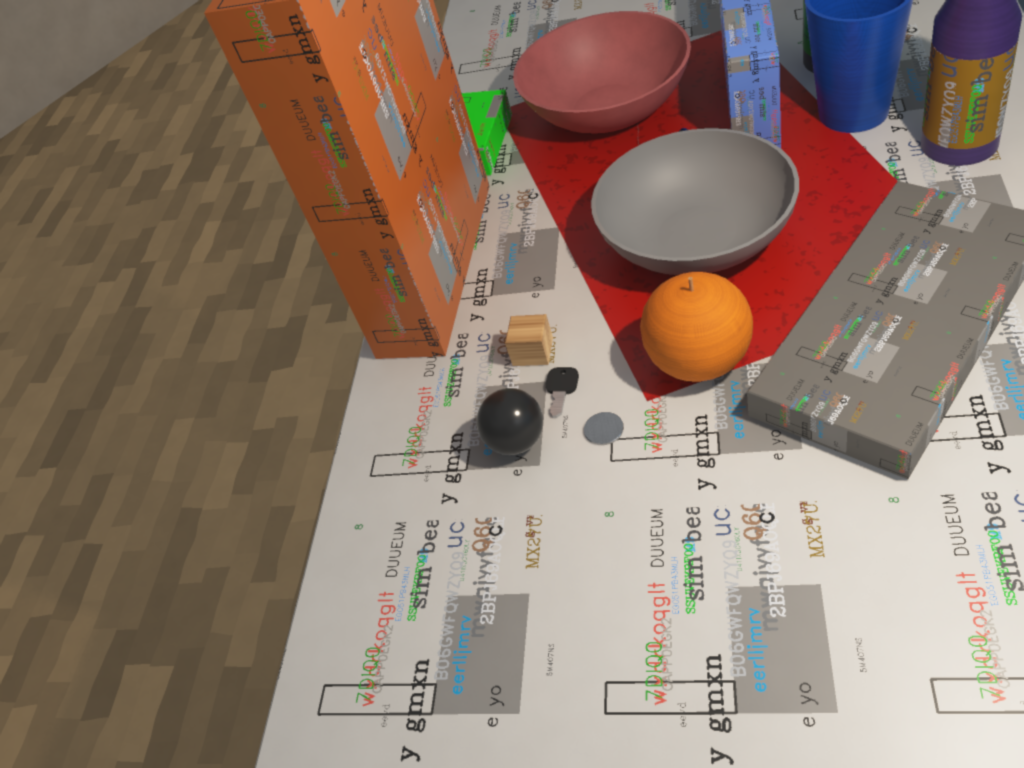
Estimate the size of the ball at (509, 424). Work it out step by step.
Real size: about 4.1 cm
Opposite edges: (509, 388), (509, 454)
Apparent size = 454 - 388 = 66 px
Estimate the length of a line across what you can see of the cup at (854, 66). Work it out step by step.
Real size: about 6.0 cm
Opposite edges: (813, 66), (898, 66)
Apparent size = 898 - 813 = 85 px
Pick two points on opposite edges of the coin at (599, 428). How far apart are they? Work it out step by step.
Real size: about 2.5 cm
Opposite edges: (584, 428), (623, 428)
Apparent size = 623 - 584 = 39 px
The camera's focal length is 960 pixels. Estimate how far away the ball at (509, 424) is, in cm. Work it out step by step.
Distance = focal length * real size / apparent size = 960 * 4.1 / 66 = 59.6 cm
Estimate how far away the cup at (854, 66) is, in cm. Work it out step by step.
Distance = focal length * real size / apparent size = 960 * 6.0 / 85 = 67.8 cm
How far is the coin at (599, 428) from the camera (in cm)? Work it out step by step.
Distance = focal length * real size / apparent size = 960 * 2.5 / 39 = 61.5 cm
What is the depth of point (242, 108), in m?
2.830
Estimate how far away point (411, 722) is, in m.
0.515
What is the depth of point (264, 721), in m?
1.520
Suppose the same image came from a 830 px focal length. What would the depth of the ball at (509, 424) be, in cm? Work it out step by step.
Distance = focal length * real size / apparent size = 830 * 4.1 / 66 = 51.6 cm
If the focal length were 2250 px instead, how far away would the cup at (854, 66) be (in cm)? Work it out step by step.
Distance = focal length * real size / apparent size = 2250 * 6.0 / 85 = 158.8 cm
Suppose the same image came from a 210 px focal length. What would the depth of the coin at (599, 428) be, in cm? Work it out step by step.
Distance = focal length * real size / apparent size = 210 * 2.5 / 39 = 13.5 cm
